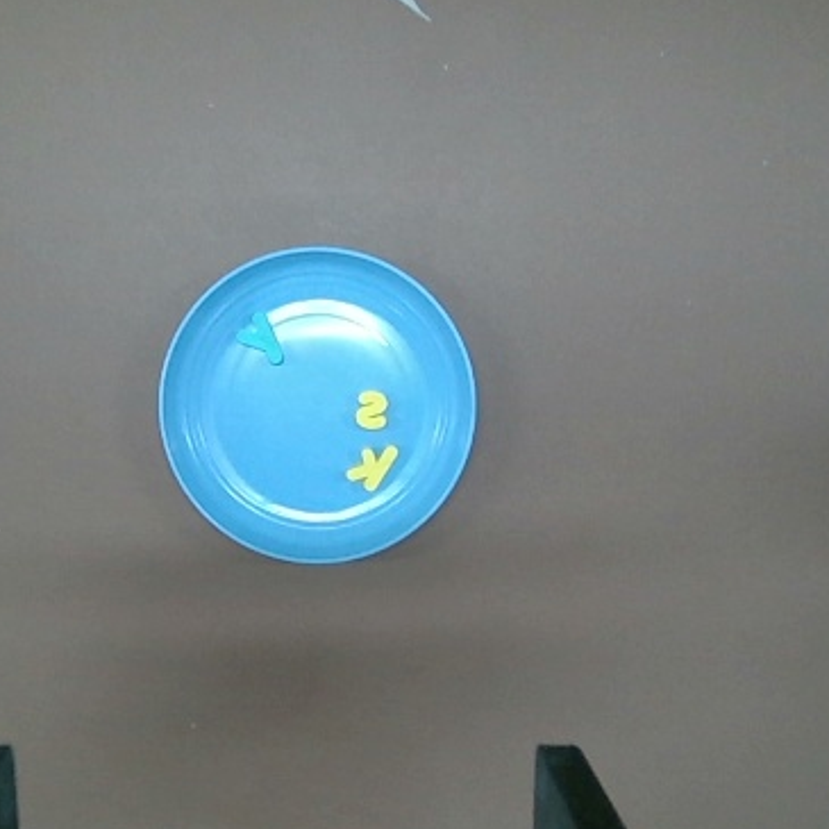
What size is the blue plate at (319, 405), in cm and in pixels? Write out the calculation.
Real size ~ 19.7 cm
Edge pixels: (160, 405), (475, 405)
Size in the image = 475 - 160 = 315 px
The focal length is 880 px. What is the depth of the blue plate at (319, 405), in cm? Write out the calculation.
Depth = focal length * real size / size in the image = 880 * 19.7 / 315 = 55.0 cm
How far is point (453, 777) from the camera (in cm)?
59.3
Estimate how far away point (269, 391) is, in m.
0.565
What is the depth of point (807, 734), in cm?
59.2
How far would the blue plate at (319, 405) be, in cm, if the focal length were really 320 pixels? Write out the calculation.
Depth = focal length * real size / size in the image = 320 * 19.7 / 315 = 20.0 cm
